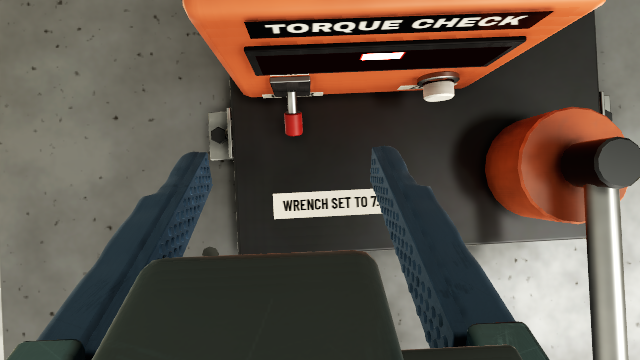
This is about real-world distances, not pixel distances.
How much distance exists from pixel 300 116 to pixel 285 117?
1.0 cm

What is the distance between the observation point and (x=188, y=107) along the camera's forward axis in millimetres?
316

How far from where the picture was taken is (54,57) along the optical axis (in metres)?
0.312

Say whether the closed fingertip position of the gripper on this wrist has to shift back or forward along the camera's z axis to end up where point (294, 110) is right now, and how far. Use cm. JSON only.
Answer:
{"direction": "forward", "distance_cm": 9.3}

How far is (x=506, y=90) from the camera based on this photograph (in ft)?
1.000

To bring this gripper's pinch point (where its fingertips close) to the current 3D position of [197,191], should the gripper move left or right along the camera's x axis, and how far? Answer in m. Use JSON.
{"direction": "left", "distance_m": 0.035}

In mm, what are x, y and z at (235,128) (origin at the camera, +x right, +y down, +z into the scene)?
(-67, -41, 297)

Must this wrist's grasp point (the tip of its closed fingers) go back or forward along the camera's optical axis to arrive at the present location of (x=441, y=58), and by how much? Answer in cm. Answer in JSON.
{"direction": "forward", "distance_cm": 3.8}

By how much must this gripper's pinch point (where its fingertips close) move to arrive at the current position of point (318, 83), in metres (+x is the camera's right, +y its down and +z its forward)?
(0.012, -0.060, 0.091)

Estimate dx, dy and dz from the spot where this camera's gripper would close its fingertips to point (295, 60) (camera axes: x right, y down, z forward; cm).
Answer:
(0.0, -5.6, 2.9)

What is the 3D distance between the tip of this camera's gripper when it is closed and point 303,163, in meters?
0.131

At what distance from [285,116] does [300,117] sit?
1.0 cm

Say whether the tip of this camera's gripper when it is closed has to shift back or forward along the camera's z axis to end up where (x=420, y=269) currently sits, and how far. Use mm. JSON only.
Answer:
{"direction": "back", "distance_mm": 69}

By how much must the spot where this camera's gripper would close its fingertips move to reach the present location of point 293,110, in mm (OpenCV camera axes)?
(-6, -42, 93)

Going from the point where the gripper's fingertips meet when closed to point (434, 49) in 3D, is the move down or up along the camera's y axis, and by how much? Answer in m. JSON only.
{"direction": "up", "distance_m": 0.060}

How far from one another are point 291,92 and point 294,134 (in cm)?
2.9

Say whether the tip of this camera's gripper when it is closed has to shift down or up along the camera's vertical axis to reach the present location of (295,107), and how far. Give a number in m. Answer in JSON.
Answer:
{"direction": "up", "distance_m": 0.044}

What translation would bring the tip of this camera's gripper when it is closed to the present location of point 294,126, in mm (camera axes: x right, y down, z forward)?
(-5, -31, 95)

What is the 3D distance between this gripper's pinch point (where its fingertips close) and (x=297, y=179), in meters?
0.131

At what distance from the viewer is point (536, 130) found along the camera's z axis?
25.4 cm
